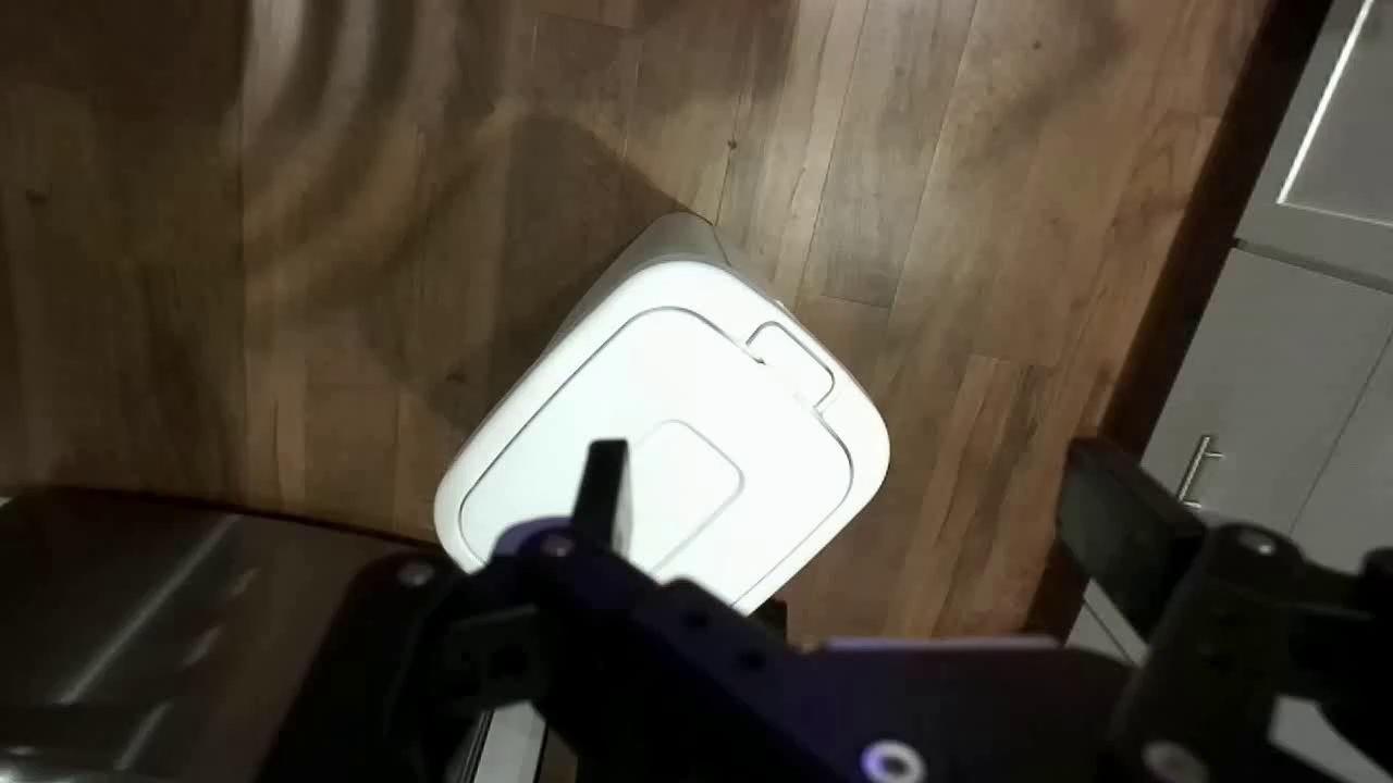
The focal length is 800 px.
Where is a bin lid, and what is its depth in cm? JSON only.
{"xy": [737, 455], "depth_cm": 71.0}
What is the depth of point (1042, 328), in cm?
128.3
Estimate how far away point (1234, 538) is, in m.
0.119
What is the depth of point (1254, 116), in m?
1.149
